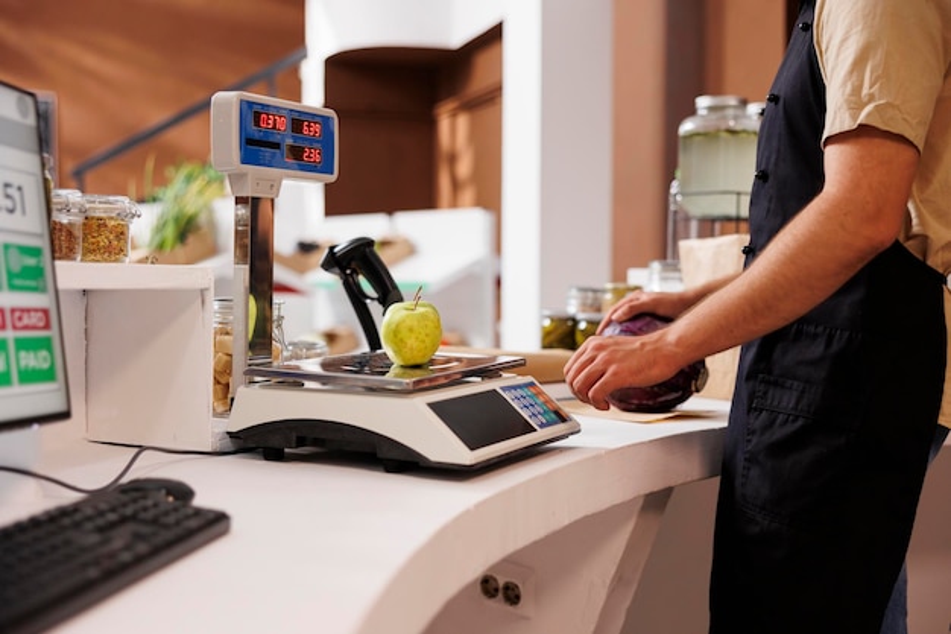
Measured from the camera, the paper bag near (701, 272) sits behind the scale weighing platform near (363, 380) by 0.75 meters.
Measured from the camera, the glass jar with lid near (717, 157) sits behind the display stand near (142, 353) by 1.23 meters.
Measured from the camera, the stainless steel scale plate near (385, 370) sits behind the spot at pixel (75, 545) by 0.58 meters.
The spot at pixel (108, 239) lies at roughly 2.11 meters from the camera.
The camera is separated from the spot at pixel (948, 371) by 2.15 meters.
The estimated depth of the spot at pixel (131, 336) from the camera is 2.17 meters.
